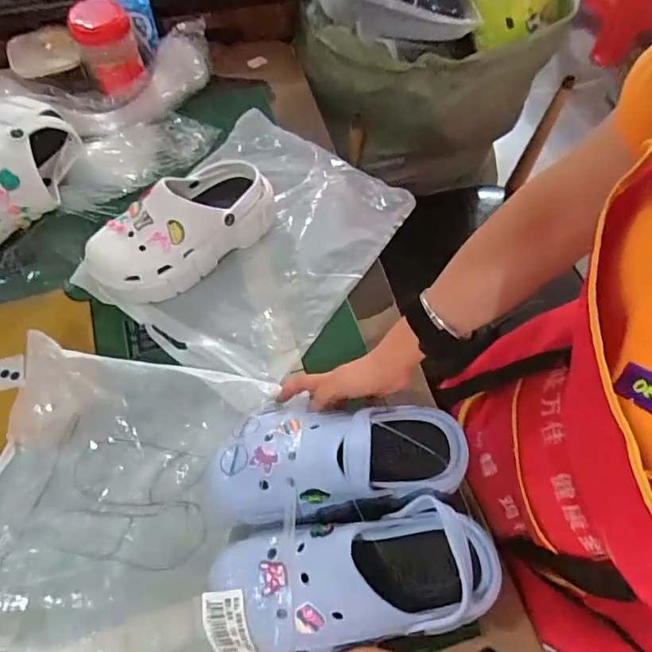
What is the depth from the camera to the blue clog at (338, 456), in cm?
49.9
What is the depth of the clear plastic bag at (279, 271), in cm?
72.3
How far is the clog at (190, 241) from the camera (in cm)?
66.5
